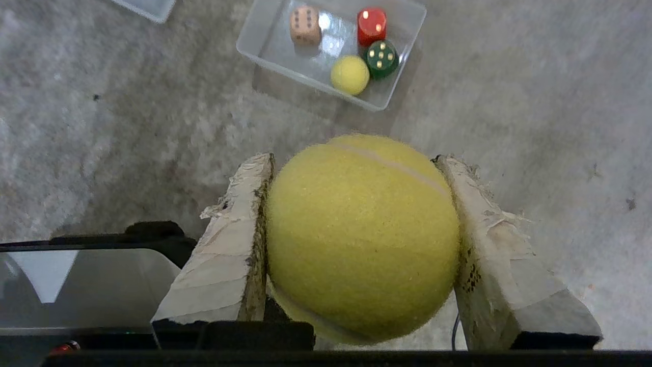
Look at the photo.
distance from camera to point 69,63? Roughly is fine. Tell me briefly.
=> In camera coordinates, point 69,63 has a depth of 62cm.
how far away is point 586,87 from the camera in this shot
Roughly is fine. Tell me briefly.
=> From the lens, point 586,87 is about 57cm away.
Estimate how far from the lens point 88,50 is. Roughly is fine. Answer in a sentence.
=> The distance between the camera and point 88,50 comes out to 62cm.
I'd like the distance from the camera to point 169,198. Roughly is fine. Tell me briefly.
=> Point 169,198 sits 61cm from the camera.
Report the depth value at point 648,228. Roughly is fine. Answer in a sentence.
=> Seen from the camera, point 648,228 lies at a depth of 57cm.
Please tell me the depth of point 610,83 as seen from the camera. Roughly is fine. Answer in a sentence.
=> From where the picture was taken, point 610,83 is about 56cm away.
